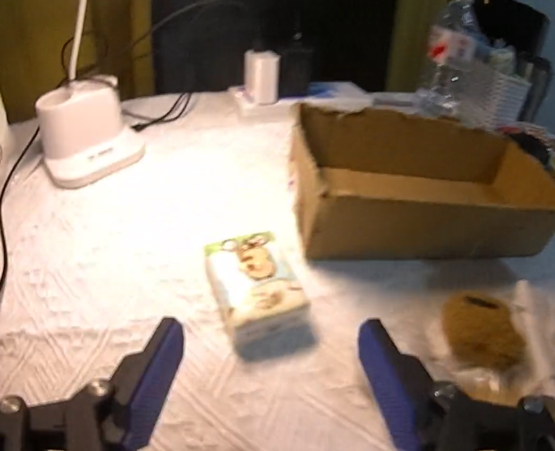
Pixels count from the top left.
Prompt: Depth estimate for the spot at (352, 377), please. Use inches.
Response: 7 in

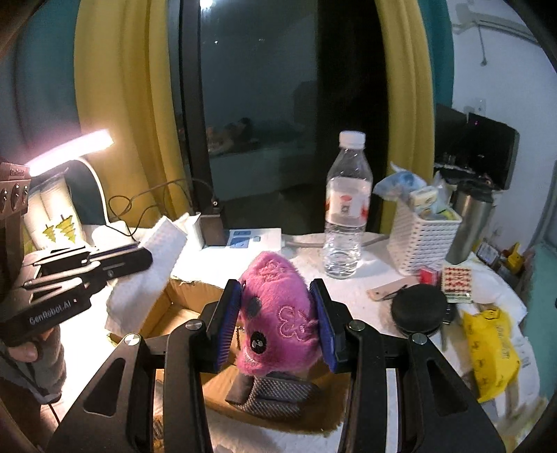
Prompt: Depth estimate for the spot at (447, 267), please. Use inches.
Response: 10 in

